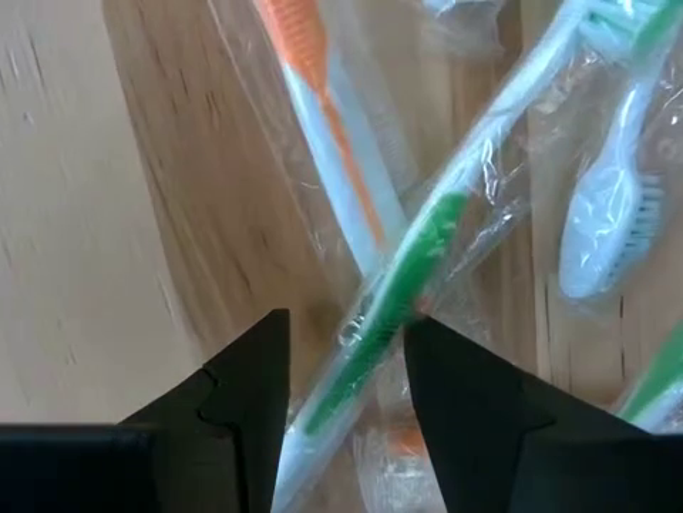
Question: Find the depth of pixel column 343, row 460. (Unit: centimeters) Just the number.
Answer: 12.2

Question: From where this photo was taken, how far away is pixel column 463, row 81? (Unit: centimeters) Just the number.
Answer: 10.1

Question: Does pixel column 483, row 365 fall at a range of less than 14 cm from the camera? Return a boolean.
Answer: True

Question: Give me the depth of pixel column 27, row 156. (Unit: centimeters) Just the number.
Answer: 9.4

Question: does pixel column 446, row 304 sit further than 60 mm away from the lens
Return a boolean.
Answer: True

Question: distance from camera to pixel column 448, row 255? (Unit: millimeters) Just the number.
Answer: 106

